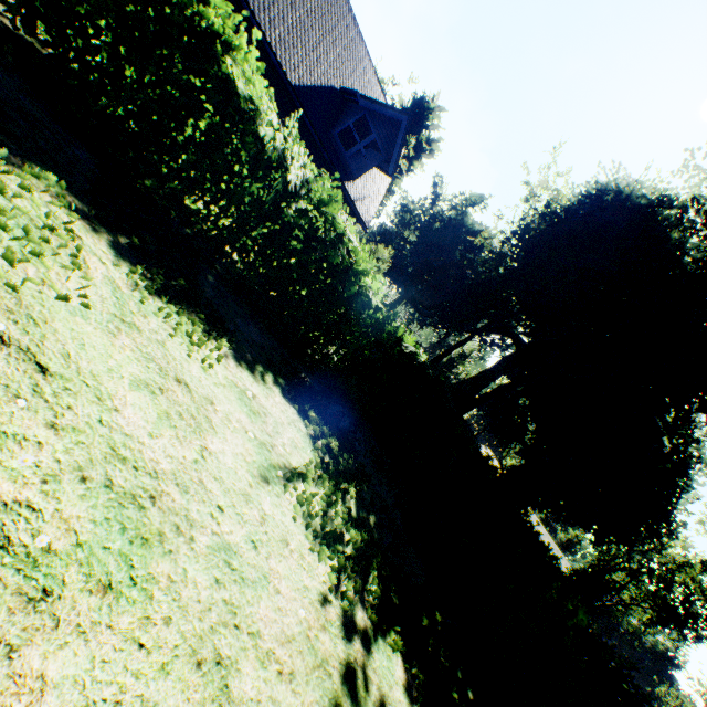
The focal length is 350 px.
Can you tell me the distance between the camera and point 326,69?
45.5 feet

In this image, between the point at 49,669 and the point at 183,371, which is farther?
the point at 183,371

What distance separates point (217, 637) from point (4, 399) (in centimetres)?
188

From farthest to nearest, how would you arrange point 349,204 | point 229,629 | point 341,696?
point 349,204, point 341,696, point 229,629

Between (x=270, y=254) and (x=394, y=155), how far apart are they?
11177mm

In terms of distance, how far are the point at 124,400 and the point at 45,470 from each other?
78 centimetres

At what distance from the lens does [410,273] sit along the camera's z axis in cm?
6612

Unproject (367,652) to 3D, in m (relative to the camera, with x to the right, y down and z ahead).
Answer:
(0.14, 3.06, 3.62)

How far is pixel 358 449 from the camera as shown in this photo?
7727 millimetres

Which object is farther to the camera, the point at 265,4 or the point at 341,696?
the point at 265,4

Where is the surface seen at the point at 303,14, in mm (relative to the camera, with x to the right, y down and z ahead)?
(-1818, -12250, 12789)

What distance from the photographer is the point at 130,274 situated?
354 centimetres

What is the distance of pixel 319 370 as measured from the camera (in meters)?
8.52

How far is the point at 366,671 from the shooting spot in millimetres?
3422

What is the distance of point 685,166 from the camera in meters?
27.8

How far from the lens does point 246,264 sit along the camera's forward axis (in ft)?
18.7

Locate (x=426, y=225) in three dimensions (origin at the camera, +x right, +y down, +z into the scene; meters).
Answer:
(12.89, -22.39, 62.03)

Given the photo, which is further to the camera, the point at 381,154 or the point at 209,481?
the point at 381,154

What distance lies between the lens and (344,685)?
119 inches

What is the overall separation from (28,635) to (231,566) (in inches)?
50.7

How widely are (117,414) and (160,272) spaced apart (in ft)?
7.24

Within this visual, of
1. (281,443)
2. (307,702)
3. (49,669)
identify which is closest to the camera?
(49,669)

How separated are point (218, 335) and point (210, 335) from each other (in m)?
0.17
